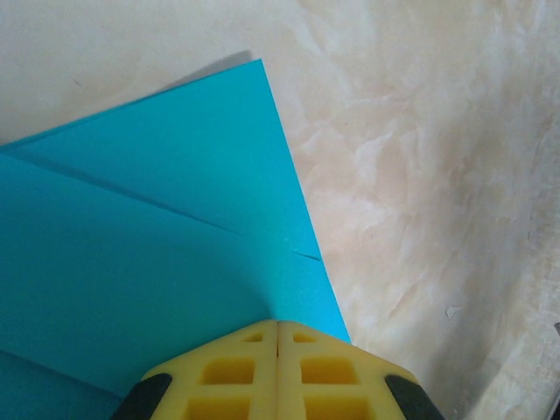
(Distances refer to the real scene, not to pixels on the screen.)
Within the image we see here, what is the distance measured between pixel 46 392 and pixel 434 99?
15.0 centimetres

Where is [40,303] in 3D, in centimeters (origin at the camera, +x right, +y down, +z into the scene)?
(-4.1, 1.6, 5.9)

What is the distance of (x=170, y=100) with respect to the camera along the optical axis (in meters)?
0.07

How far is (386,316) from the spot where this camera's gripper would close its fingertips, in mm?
57

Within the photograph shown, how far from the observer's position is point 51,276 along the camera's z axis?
60 mm

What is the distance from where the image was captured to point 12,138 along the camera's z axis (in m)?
0.06

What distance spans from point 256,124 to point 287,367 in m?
0.05

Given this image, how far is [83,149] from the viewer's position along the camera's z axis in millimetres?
60

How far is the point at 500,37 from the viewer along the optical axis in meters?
0.17

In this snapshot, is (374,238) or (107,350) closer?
(107,350)

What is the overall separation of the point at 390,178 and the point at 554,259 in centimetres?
25.9

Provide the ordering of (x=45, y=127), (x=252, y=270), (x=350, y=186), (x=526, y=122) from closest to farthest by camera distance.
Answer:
(x=45, y=127)
(x=252, y=270)
(x=350, y=186)
(x=526, y=122)

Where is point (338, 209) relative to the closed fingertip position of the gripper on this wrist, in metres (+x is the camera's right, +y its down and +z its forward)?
(0.019, -0.035, 0.013)

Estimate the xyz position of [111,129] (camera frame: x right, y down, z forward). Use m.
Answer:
(-0.030, -0.015, 0.063)

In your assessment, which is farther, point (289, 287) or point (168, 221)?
point (289, 287)

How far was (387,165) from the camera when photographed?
12.0cm

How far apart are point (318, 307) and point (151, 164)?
0.06m

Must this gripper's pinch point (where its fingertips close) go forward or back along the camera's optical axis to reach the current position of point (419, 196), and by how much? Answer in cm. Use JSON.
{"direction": "forward", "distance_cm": 4.3}

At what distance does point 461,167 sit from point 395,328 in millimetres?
80

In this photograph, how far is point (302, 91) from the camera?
0.303 feet

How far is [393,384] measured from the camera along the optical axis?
62 mm

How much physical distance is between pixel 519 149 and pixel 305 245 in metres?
0.18

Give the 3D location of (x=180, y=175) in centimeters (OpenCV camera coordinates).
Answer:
(-2.0, -0.8, 7.2)

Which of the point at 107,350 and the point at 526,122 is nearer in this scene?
the point at 107,350

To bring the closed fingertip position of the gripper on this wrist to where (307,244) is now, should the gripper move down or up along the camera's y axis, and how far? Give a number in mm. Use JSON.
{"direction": "up", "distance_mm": 25}

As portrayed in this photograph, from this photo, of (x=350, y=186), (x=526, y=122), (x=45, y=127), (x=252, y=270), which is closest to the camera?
(x=45, y=127)

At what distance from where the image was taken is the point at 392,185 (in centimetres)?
12.4
